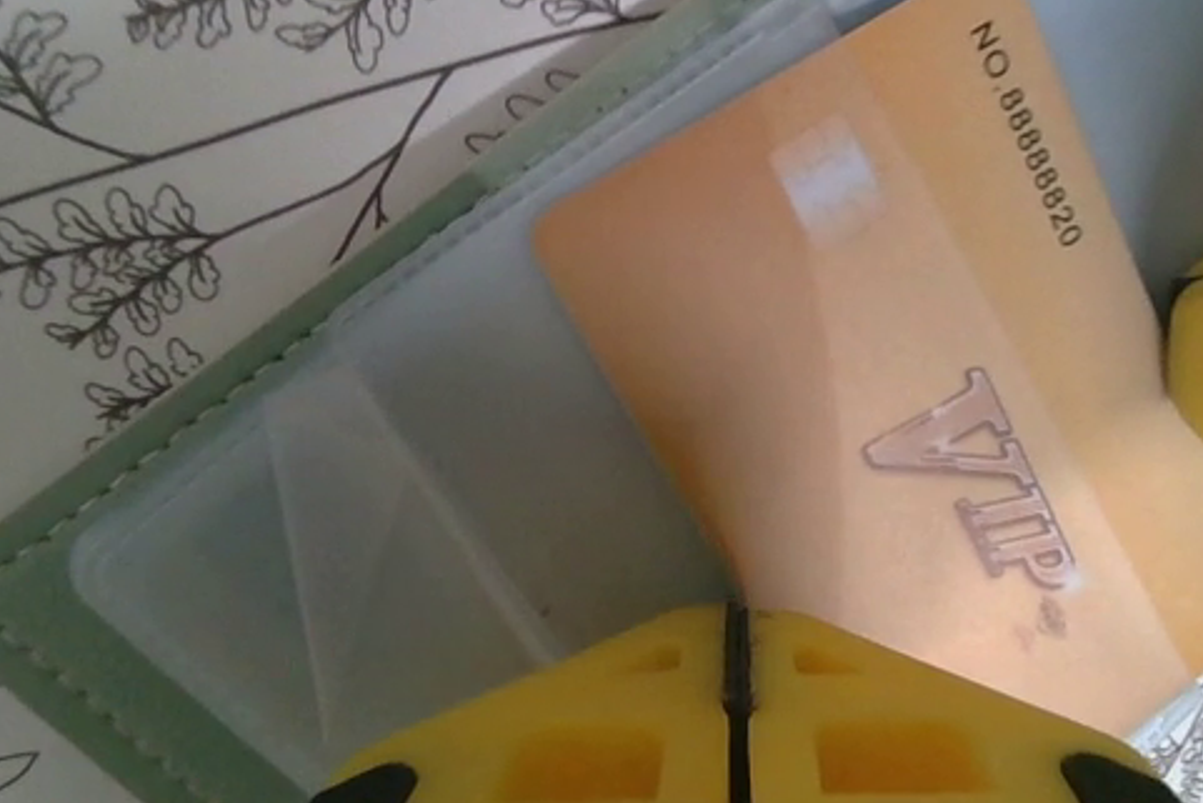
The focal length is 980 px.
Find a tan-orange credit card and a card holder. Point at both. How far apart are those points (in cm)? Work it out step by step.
Tan-orange credit card: at (856, 298), depth ≈ 9.6 cm
Card holder: at (423, 449), depth ≈ 9.2 cm
Gap across the image ≈ 4.4 cm
Depth gap = 9.6 - 9.2 = 0.4 cm
Straight-line distance = sqrt(gap across the image^2 + depth gap^2) = sqrt(4.4^2 + 0.4^2) = 4.4 cm
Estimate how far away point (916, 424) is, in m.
0.10
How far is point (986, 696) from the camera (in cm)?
7.2
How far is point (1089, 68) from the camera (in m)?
0.10
